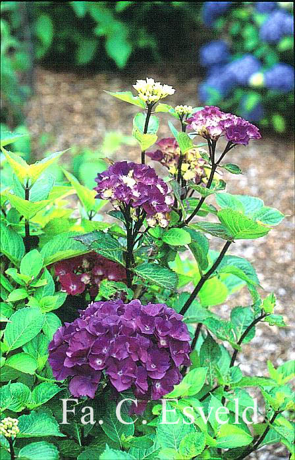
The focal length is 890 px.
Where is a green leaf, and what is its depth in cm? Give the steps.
Location: (241, 225)
Endpoints: (217, 214), (263, 235)
Size in pixels = √((263 − 217)² + (235 − 214)²) = 51 px
Actual size ≈ 6.3 cm
Depth = focal length × actual size ÷ size in pixels = 890 × 6.3 ÷ 51 = 109.9 cm
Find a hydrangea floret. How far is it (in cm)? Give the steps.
Location: (122, 349)
Endpoints: (50, 353), (188, 345)
Size in pixels = √((188 − 50)² + (353 − 345)²) = 138 px
Actual size ≈ 15.4 cm
Depth = focal length × actual size ÷ size in pixels = 890 × 15.4 ÷ 138 = 99.3 cm
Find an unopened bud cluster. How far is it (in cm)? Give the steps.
Location: (152, 90)
Endpoints: (133, 87), (174, 93)
Size in pixels = √((174 − 133)² + (93 − 87)²) = 41 px
Actual size ≈ 5.0 cm
Depth = focal length × actual size ÷ size in pixels = 890 × 5.0 ÷ 41 = 108.5 cm
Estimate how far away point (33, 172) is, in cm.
115.1
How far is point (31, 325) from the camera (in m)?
1.056
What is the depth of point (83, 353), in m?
0.971
